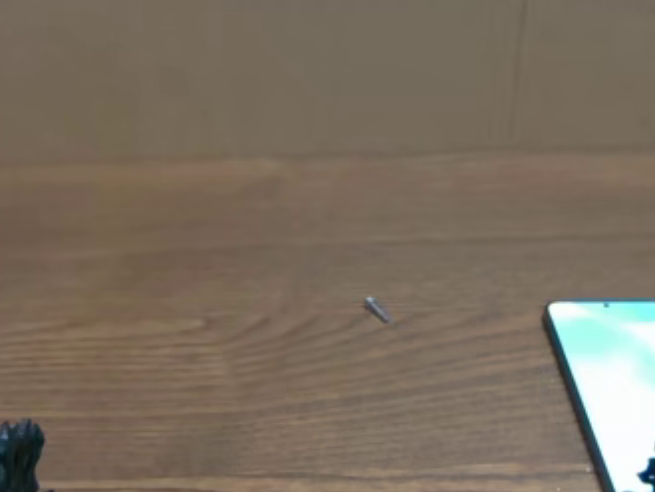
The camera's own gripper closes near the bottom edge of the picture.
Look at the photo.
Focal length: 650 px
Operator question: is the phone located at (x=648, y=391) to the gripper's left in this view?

No

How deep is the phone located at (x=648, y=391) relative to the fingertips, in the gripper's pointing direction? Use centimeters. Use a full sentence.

For the fingertips to be even with the phone located at (x=648, y=391), the arm must advance 19.0 centimeters.

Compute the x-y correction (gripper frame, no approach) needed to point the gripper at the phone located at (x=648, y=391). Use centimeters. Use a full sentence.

In the tool frame, pointing the fingers straight at the phone located at (x=648, y=391) calls for a shift of 15.1 centimeters right and 14.0 centimeters down.

